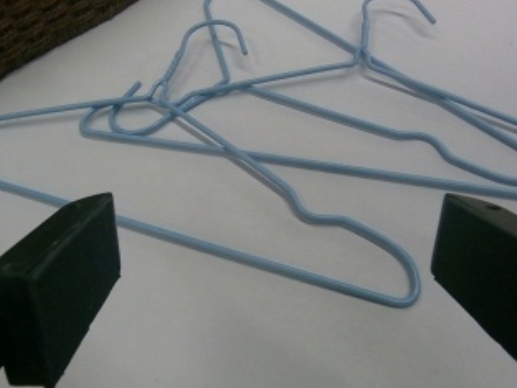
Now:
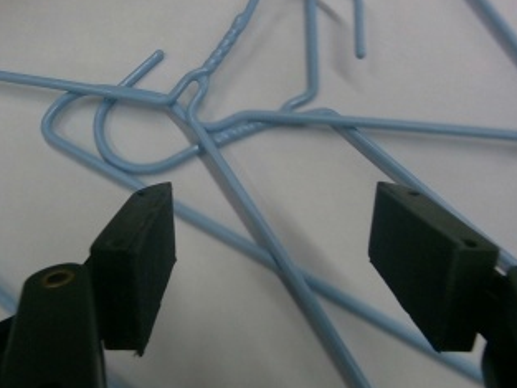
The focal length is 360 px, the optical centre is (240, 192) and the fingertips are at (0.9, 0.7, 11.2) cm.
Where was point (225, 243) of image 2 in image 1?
[193, 152]
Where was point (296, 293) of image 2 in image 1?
[243, 163]
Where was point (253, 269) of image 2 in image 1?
[213, 162]
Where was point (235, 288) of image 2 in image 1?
[206, 169]
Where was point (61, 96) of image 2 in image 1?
[88, 111]
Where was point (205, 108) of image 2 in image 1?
[170, 97]
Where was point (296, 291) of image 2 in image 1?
[243, 162]
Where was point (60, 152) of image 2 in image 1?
[91, 138]
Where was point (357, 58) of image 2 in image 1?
[244, 55]
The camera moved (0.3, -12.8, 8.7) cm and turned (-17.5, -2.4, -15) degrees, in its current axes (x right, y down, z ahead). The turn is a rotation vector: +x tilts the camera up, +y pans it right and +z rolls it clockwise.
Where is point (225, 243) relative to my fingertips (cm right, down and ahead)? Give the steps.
Same point in image 1: (193, 152)
Lens distortion: small
Corrected for the turn = (193, 152) rotated by (17.5, 2.4, 15) degrees = (233, 24)
Shift in y = 24 - 243 = -219 px
Pixels from centre = 24 - 192 = -168 px
Depth = (focal length * move down - pixels from centre * move ahead) / shift = (360 * (-12.8) - (-168) * 8.7) / (-219) = (-4608 - (-1461.6)) / (-219) = -3146.4 / (-219) = 14.4 cm
Right of the camera = (x - centre x) * depth / focal length = (225 - 240) * 14.4 / 360 = -0.6 cm
Down from the camera = (y - centre y) * depth / focal length = (243 - 192) * 14.4 / 360 = 2.0 cm
From the fingertips = (right, down, depth) - fingertips = (-0.6, 2.0, 14.4) - (0.9, 0.7, 11.2) = (-1.5, 1.3, 3.2) cm
Would closing now pinch that exact spot? no
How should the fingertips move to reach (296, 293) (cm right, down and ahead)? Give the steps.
Same point in image 1: (243, 163)
Lens distortion: small
Corrected for the turn = (243, 163) rotated by (17.5, 2.4, 15) degrees = (282, 51)
Shift in y = 51 - 293 = -242 px
Pixels from centre = 51 - 192 = -141 px
Depth = (focal length * move down - pixels from centre * move ahead) / shift = (360 * (-12.8) - (-141) * 8.7) / (-242) = (-4608 - (-1226.7)) / (-242) = -3381.3 / (-242) = 14.0 cm
Right of the camera = (x - centre x) * depth / focal length = (296 - 240) * 14.0 / 360 = 2.2 cm
Down from the camera = (y - centre y) * depth / focal length = (293 - 192) * 14.0 / 360 = 3.9 cm
From the fingertips = (right, down, depth) - fingertips = (2.2, 3.9, 14.0) - (0.9, 0.7, 11.2) = (1.3, 3.2, 2.8) cm
Would closing now pinch that exact spot? no
